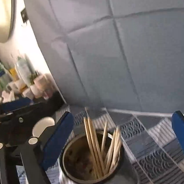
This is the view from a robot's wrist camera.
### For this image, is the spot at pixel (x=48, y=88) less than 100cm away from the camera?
yes

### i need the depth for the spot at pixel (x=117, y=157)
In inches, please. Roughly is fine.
7in

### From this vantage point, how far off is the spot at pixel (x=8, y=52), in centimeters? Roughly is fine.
77cm

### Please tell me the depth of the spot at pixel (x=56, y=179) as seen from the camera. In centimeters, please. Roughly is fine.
34cm

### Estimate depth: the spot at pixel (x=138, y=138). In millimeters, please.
362mm

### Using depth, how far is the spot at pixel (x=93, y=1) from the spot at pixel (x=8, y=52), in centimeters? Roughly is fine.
75cm

